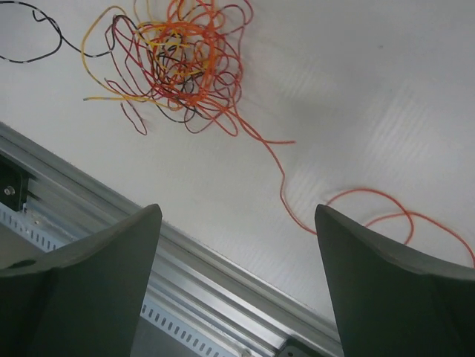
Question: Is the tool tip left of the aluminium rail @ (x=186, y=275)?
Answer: no

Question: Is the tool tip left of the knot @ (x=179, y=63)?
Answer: no

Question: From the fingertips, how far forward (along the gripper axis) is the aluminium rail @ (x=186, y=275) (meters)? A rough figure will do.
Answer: about 0.06 meters

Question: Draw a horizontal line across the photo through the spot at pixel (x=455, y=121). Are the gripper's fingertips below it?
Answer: yes

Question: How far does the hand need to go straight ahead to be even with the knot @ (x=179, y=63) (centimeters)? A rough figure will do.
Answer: about 18 centimeters

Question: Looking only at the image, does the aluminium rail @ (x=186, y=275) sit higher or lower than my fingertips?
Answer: lower

